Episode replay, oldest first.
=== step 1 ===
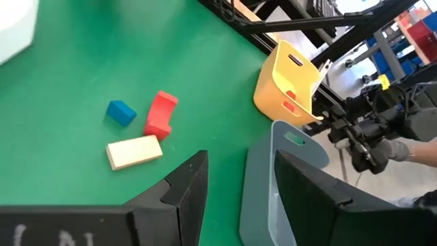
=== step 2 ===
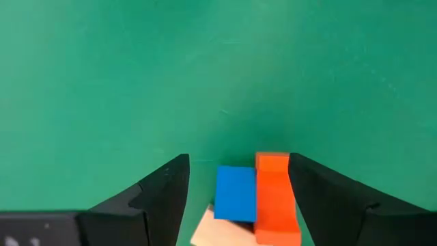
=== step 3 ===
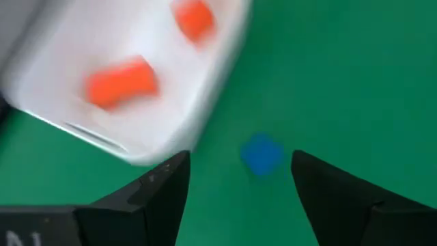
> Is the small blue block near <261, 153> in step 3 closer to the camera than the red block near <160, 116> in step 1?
Yes.
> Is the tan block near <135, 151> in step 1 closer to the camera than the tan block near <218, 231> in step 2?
No.
